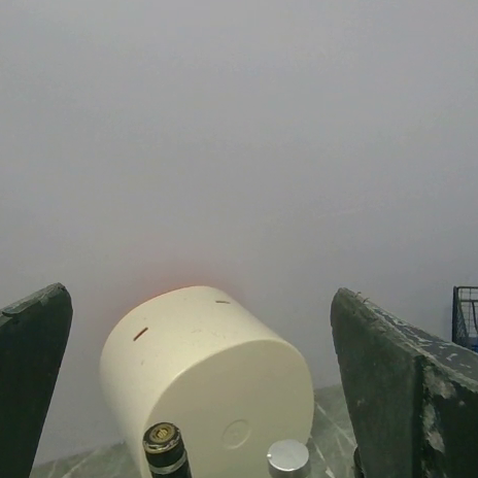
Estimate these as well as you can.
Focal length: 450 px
[request] In this image, is the small black-capped bottle at (x=162, y=439) less than 50 centimetres from the tips of the fingers? (yes/no)
[reply] yes
[request] How should I move, left or right, to get my gripper in line with the silver cap at (x=286, y=452)? Answer in a sentence.
[reply] The answer is right.
[request] Tell me the along-axis distance from the gripper's tips to the silver cap at (x=286, y=452). Tell me briefly.
[reply] About 1.2 centimetres, forward only.
